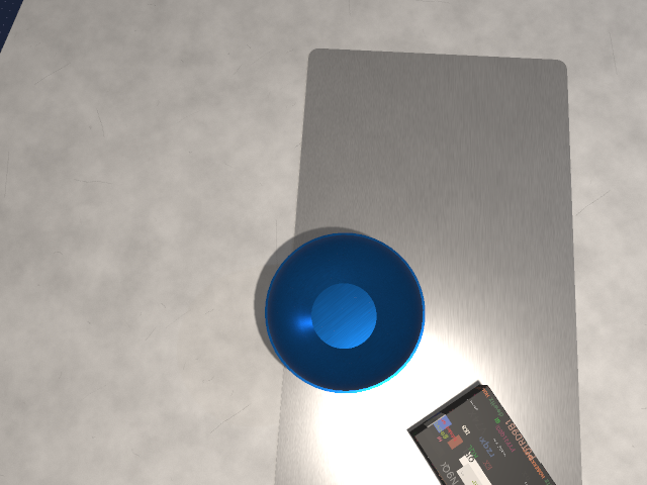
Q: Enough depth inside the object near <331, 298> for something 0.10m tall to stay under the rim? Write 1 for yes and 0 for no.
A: 0
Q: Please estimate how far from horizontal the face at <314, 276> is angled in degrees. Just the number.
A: 37
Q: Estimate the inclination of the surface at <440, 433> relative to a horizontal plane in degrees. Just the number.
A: 0
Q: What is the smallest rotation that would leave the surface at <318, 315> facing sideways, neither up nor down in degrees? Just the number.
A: 90
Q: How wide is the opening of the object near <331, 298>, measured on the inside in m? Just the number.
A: 0.17
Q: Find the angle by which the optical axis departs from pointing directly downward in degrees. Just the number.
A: 13
